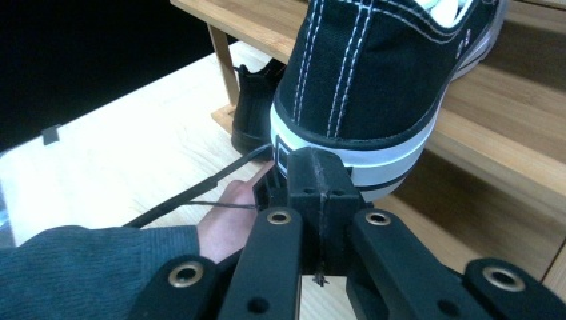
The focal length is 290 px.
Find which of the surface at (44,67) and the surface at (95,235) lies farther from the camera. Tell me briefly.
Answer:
The farther one is the surface at (44,67).
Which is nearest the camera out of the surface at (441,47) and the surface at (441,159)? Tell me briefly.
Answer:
It looks like the surface at (441,47) is nearer.
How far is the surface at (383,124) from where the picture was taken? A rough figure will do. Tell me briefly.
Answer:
Estimated at 14 cm.
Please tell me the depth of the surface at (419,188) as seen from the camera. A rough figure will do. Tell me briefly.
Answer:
Close to 35 cm.
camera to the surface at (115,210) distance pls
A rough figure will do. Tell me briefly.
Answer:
I'd say 37 cm.
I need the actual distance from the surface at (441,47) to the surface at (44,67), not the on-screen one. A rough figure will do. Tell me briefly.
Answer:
Looks like 86 cm.
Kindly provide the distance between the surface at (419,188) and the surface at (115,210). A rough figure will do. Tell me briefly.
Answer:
I get 39 cm.
